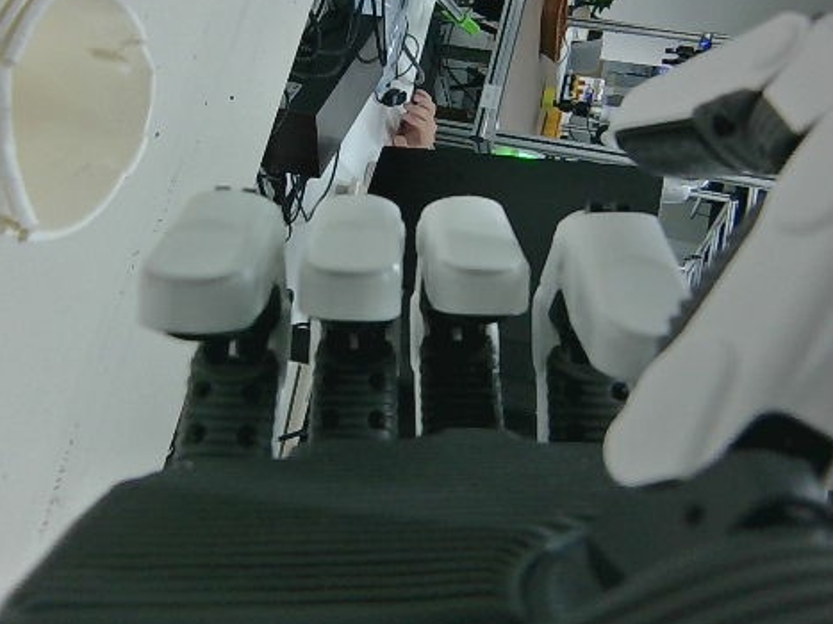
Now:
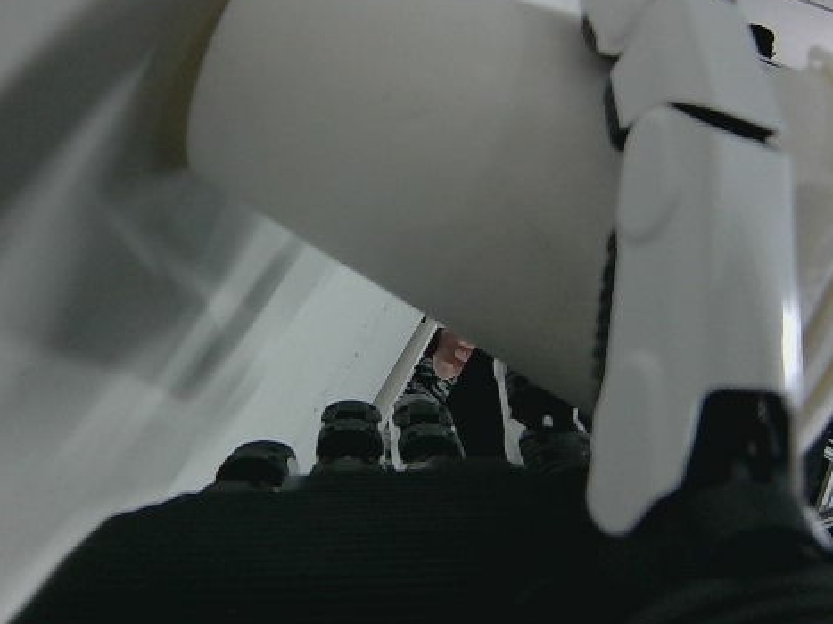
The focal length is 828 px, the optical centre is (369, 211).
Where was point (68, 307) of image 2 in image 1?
out of view
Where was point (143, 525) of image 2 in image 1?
on the gripper
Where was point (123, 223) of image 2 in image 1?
out of view
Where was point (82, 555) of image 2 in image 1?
on the gripper
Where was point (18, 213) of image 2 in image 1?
out of view
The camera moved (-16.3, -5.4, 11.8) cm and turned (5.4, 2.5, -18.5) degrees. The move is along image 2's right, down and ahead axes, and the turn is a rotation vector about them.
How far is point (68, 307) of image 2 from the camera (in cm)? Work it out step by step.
Match in image 1: out of view, so can't triangulate
Estimated depth ≈ 15.8 cm
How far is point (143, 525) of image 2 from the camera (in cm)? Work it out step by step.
Match in image 1: it moves with the camera, so can't triangulate
Estimated depth ≈ 8.9 cm
